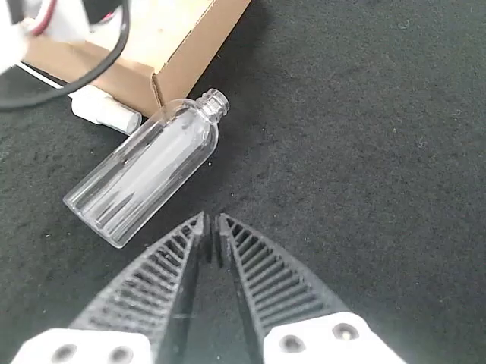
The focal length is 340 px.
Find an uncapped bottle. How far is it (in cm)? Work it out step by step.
Location: (143, 174)
Edge pixels: (89, 226), (221, 94)
Apparent span = √((221 - 89)² + (226 - 94)²) = 187 px
Physical span ≈ 10.1 cm
Distance from the camera = focal length · physical span / apparent span = 340 · 10.1 / 187 = 18.4 cm
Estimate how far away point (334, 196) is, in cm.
20.5
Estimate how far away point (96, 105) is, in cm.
21.4
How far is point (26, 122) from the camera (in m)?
0.226
